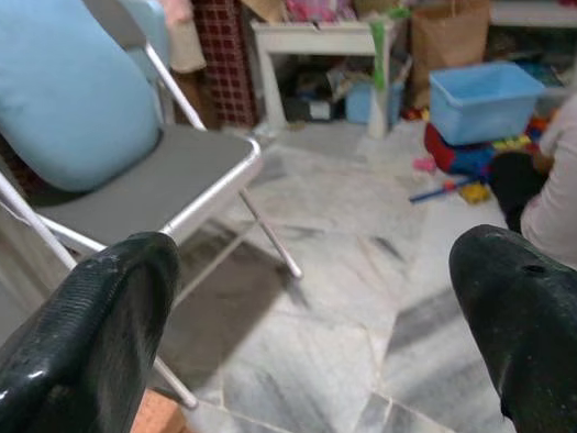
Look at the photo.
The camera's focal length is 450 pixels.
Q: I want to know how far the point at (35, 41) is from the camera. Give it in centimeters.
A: That's 75.6 cm.
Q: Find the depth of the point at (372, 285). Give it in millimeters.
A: It's about 1114 mm away.
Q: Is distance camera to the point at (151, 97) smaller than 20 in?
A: no
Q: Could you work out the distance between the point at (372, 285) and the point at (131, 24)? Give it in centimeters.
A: Roughly 80.1 cm in a straight line.
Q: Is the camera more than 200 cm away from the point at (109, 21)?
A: no
